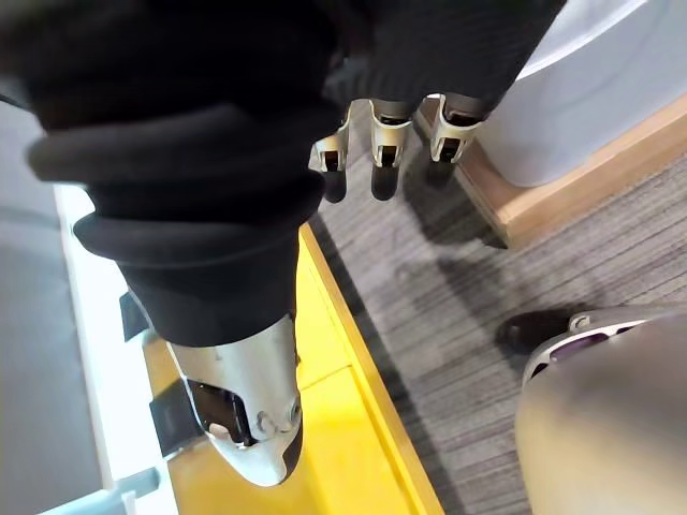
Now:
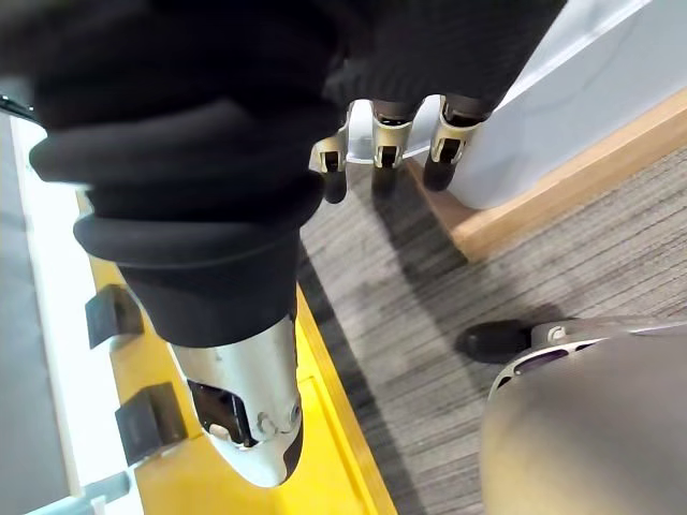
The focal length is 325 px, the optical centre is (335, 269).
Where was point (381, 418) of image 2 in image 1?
[416, 414]
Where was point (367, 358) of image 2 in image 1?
[400, 352]
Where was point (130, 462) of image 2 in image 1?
[165, 453]
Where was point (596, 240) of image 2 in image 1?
[647, 223]
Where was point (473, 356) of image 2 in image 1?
[515, 348]
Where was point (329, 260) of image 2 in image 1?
[358, 253]
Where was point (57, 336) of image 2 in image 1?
[90, 332]
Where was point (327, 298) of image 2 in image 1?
[357, 292]
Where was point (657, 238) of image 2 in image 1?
out of view
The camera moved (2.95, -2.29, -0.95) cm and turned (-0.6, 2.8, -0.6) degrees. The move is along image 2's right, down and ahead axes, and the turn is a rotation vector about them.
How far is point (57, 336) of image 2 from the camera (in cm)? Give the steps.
Match in image 1: (90, 332)
Lens distortion: small
With the camera's turn undone = (90, 332) rotated by (0.6, -2.8, 0.6) degrees = (64, 328)
Disparity in y = 328 − 336 = -8 px, too small to triangulate
Estimated depth ≈ 91.8 cm
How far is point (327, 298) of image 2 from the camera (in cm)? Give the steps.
Match in image 1: (357, 292)
Lens distortion: small
With the camera's turn undone = (357, 292) rotated by (0.6, -2.8, 0.6) degrees = (341, 289)
Disparity in x = 341 − 327 = 14 px
Pixels from centre = 341 − 335 = 6 px
Depth = (focal length × move right − pixels from centre × move ahead) / disparity = (325 × 2.95 − 6 × (-0.95)) / 14 = (958.75 − (-5.7)) / 14 = 964.45 / 14 = 68.9 cm
